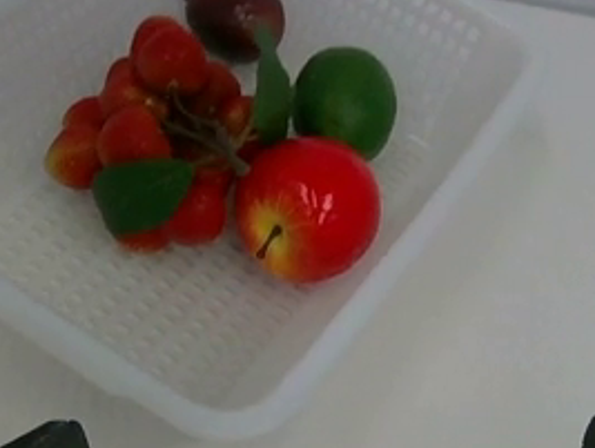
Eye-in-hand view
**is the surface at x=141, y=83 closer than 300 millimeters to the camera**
No.

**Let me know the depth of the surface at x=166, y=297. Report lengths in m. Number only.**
0.50

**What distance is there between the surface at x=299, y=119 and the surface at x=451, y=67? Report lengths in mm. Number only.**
109

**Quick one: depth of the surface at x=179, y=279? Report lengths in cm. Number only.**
51

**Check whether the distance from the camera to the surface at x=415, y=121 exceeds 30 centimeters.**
Yes.

